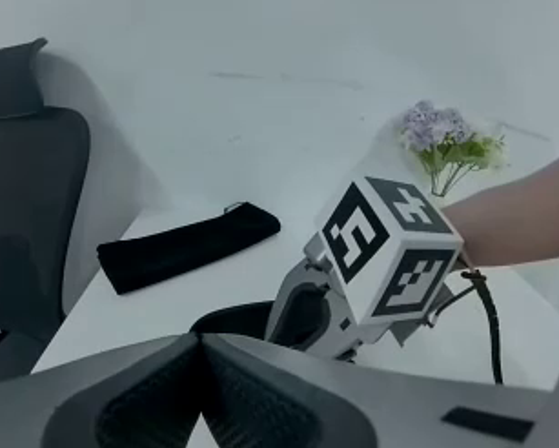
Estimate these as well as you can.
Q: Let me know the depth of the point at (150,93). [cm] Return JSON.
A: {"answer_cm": 49.3}
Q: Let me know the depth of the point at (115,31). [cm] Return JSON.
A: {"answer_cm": 41.6}
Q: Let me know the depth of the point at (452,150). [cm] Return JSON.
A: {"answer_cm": 50.5}
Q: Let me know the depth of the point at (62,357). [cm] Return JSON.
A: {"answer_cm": 24.0}
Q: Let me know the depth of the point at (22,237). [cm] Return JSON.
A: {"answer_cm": 42.6}
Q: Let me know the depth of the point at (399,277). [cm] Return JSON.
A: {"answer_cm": 16.4}
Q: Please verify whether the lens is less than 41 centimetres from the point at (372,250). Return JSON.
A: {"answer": true}
